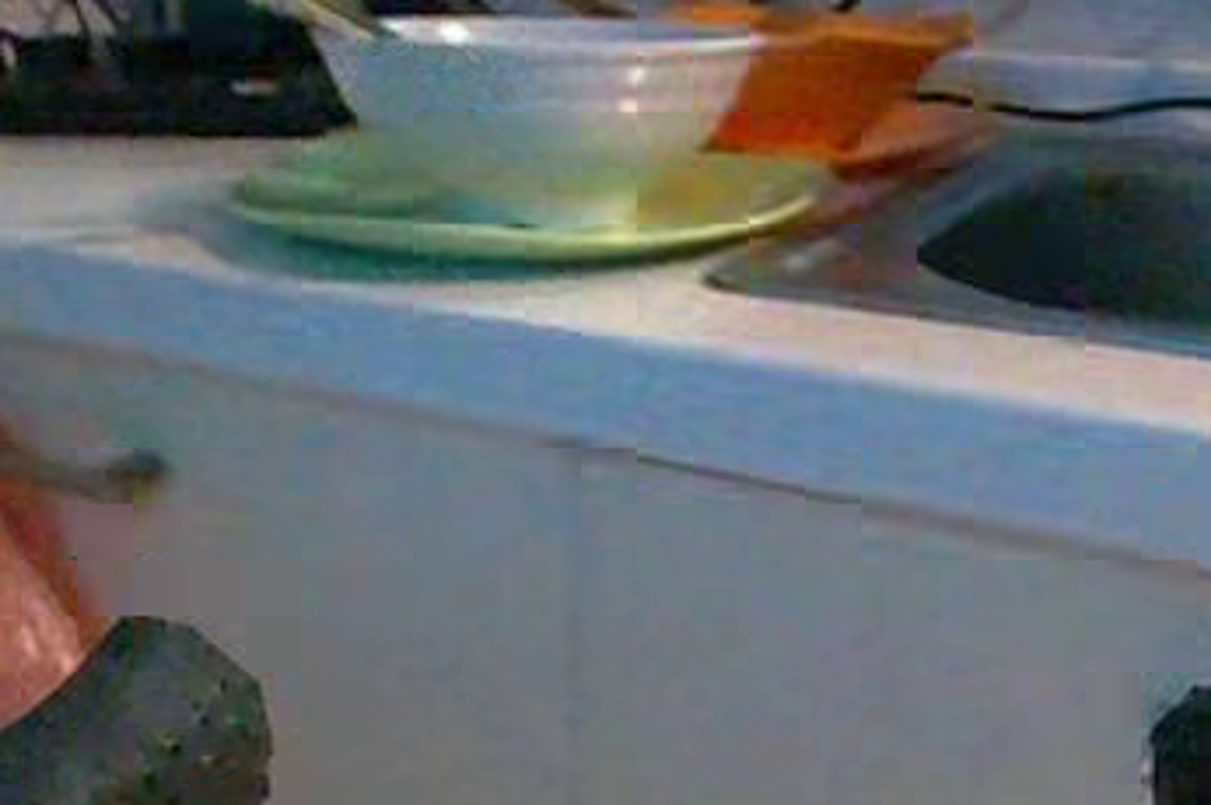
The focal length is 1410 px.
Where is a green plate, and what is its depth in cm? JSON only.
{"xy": [330, 194], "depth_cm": 50.1}
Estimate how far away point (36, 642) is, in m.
0.548
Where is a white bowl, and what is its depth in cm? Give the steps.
Location: (547, 117)
Endpoints: (358, 122), (719, 122)
Size in the image = 719 - 358 = 361 px
Real size ≈ 12.6 cm
Distance from the camera = focal length · real size / size in the image = 1410 · 12.6 / 361 = 49.2 cm
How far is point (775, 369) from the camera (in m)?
0.377
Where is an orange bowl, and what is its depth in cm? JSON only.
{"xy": [841, 99], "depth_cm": 62.9}
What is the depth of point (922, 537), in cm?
37.8
